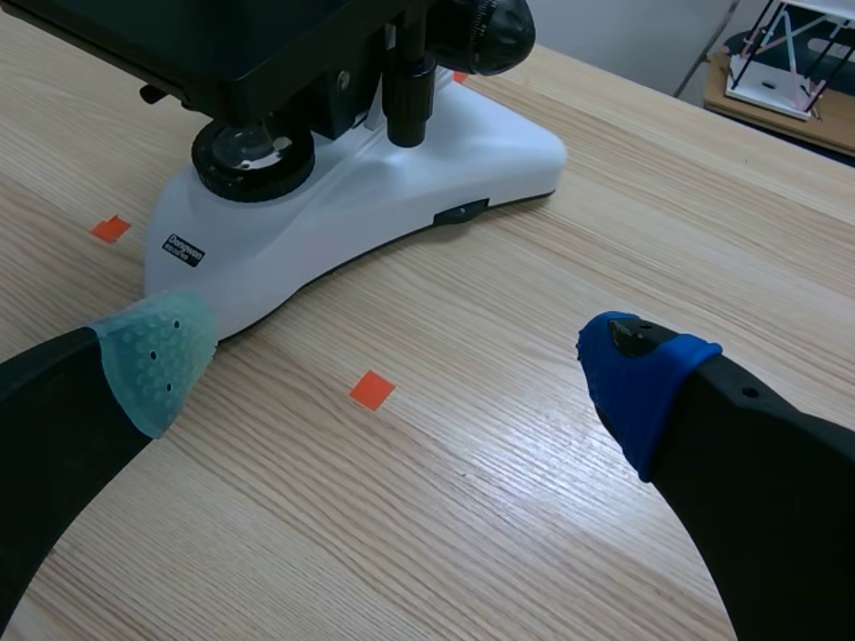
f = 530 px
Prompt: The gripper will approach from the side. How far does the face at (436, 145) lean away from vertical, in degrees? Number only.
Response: 72

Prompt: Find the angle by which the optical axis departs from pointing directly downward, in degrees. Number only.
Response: 31

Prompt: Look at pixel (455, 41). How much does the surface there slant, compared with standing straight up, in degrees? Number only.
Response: 4

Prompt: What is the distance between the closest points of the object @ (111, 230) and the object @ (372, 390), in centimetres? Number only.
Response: 19.6

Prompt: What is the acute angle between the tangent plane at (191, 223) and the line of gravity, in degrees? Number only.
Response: 67

